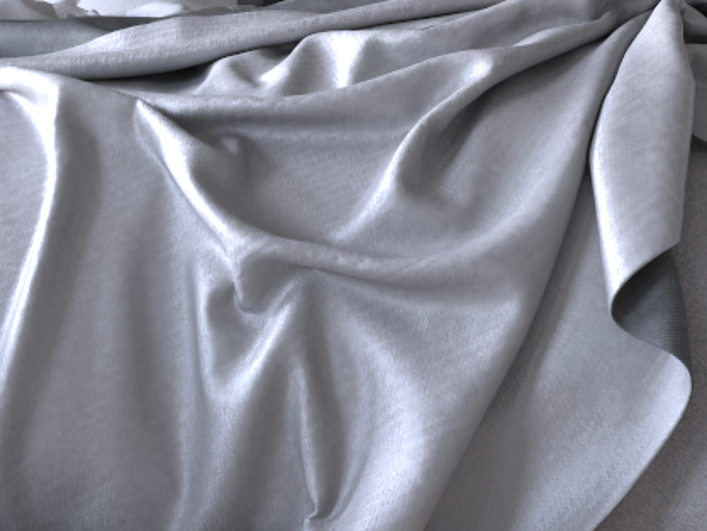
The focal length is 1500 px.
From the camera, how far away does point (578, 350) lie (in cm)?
189

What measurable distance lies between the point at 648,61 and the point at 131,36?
2.94ft

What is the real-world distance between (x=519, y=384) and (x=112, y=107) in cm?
68

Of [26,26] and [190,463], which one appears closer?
[190,463]

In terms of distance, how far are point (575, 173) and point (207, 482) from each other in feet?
2.01

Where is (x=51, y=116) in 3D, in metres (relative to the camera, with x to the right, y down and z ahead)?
(-0.42, -0.21, 2.08)

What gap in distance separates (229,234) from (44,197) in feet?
1.03

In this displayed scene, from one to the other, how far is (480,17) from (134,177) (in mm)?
541

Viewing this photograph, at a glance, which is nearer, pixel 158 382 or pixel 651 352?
pixel 651 352

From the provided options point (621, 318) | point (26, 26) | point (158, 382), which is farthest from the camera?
point (26, 26)

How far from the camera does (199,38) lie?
2447 mm

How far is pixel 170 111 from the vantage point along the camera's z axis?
82.1 inches

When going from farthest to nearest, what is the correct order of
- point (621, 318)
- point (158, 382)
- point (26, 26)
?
point (26, 26) → point (158, 382) → point (621, 318)

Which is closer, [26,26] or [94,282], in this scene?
[94,282]

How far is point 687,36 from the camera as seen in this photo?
2188 millimetres

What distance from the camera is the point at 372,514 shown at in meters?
1.86

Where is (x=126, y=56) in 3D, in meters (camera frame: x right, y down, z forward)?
(-0.35, -0.33, 2.32)

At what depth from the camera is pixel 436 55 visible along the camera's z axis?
2.16 metres

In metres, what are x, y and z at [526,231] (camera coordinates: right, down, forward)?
(0.21, -0.04, 1.89)

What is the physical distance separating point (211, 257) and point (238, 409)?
21 centimetres

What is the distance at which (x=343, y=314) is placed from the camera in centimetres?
194

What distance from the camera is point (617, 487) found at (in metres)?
1.86

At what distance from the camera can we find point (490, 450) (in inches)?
75.7
